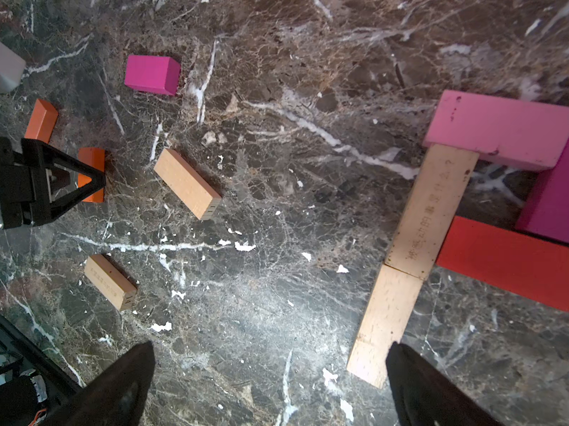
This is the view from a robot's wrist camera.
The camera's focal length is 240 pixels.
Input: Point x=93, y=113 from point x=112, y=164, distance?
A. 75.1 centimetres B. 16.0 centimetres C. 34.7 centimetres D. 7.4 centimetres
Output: D
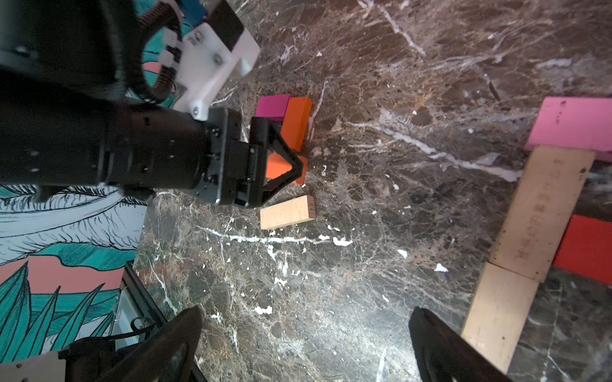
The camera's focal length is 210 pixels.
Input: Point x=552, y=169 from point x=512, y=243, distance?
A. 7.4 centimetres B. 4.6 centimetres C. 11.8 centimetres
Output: B
